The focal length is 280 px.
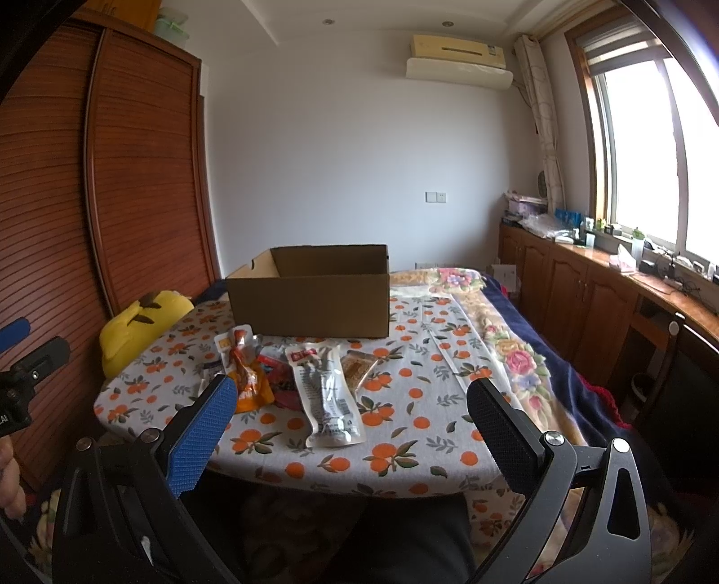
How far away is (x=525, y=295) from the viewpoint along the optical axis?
69.23 inches

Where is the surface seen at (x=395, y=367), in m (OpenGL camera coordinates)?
(0.067, -0.108, -0.417)

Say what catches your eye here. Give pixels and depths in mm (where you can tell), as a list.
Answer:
- orange packet [247, 378]: 362 mm
- floral blanket [508, 346]: 848 mm
- small brown bar [357, 366]: 394 mm
- long clear packet [326, 393]

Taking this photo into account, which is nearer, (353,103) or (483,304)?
(483,304)

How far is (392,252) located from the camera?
2279 mm

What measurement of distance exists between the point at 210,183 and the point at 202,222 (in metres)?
1.166

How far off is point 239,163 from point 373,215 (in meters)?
1.246

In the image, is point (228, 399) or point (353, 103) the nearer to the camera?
point (228, 399)

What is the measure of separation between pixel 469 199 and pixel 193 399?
230.7 cm

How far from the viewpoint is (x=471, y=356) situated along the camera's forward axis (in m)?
0.423

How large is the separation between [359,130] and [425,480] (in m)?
2.259

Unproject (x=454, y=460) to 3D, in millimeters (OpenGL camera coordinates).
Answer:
(110, -176, -247)

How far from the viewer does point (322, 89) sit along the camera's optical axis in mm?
1782

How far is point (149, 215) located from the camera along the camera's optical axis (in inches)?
34.25

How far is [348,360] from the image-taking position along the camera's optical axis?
415 millimetres

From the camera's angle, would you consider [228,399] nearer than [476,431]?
Yes

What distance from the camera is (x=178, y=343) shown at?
497 millimetres

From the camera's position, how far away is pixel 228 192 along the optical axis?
215.0 centimetres
